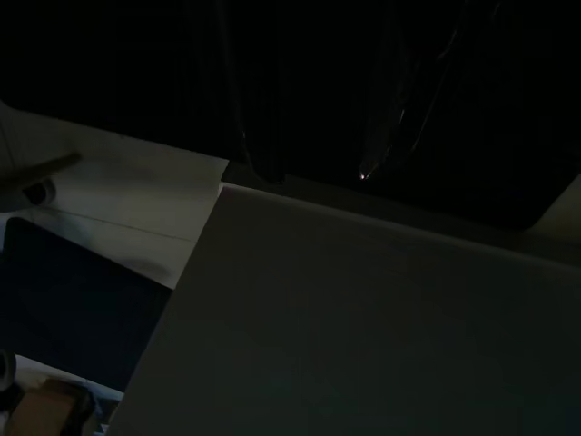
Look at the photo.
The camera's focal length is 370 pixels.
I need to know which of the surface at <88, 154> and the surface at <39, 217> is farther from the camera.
The surface at <39, 217>
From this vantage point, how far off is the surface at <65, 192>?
About 87.9 cm
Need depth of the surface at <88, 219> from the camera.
About 92.1 cm
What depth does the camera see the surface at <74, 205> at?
About 90.7 cm
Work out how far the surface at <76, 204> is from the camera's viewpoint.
About 90.6 cm
